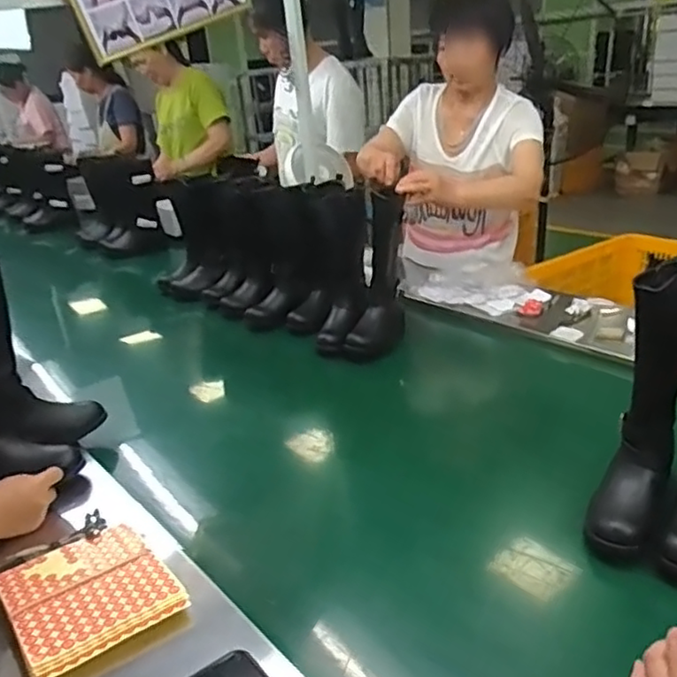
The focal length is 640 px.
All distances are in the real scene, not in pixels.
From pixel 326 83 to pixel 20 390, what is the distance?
1530 mm

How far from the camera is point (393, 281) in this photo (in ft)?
4.570

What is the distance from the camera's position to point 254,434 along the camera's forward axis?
1.833m

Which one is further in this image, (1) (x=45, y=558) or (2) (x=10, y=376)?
(2) (x=10, y=376)

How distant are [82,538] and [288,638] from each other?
1479mm

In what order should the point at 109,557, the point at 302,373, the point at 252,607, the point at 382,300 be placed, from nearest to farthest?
1. the point at 109,557
2. the point at 382,300
3. the point at 302,373
4. the point at 252,607

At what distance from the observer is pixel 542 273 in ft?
6.691

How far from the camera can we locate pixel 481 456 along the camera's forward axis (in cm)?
206.5

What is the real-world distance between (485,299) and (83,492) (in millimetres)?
950

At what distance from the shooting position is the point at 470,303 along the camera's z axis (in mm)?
1499

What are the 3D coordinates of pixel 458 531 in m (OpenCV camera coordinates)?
(0.408, 0.654, 2.114)

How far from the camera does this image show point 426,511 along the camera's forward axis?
6.896ft

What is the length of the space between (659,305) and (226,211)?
4.148ft

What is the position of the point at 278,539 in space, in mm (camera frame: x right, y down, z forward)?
(-190, 635, 1985)

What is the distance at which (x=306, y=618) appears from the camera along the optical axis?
204.6 centimetres

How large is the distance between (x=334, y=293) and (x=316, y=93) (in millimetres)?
937

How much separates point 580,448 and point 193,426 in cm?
119.0

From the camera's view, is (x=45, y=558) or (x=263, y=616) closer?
(x=45, y=558)

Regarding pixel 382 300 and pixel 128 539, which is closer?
pixel 128 539

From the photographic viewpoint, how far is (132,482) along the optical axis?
1.115 metres

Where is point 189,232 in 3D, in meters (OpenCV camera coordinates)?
(-0.430, -0.304, 1.920)

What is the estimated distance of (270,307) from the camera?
5.190ft

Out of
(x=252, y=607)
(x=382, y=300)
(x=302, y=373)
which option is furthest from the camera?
(x=252, y=607)
